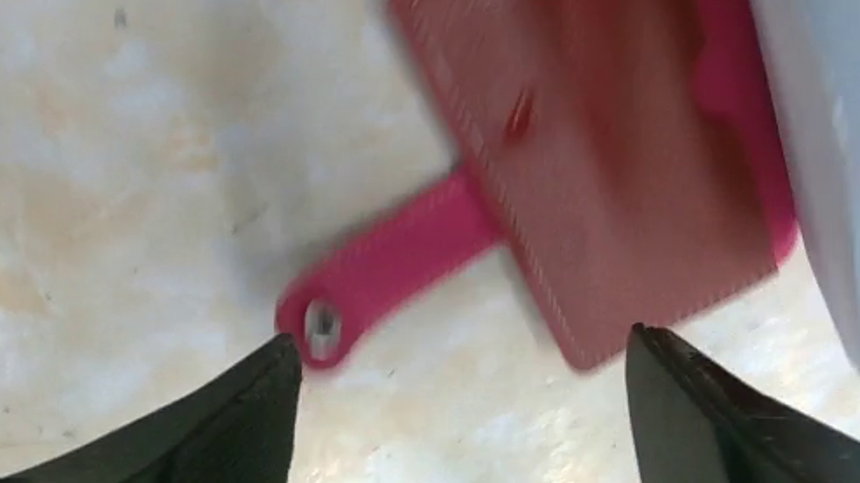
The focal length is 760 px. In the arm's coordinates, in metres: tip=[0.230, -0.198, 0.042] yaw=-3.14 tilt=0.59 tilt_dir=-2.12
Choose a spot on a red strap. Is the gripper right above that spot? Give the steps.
Red strap: pixel (438, 231)
Where the gripper would land: (431, 287)
Offset right in the picture ≈ 0.002 m
Offset up in the picture ≈ 0.014 m
Picture right, in the arm's axes = (cos(yaw), sin(yaw)) = (cos(-3.14), sin(-3.14)) = (-1.000, -0.002)
Picture up, in the arm's axes = (-sin(yaw), cos(yaw)) = (0.002, -1.000)
Move = offset right × picture right + offset up × picture up = 0.002 × (-1.000, -0.002) + 0.014 × (0.002, -1.000) = (-0.002, -0.014) m
Target = tip + move = (0.230, -0.198) + (-0.002, -0.014) = (0.228, -0.212) m
Length of the move = √((-0.002)² + (-0.014)²) = 0.014 m
Lined up (within 0.02 m)? 0.014 < 0.02, so yes
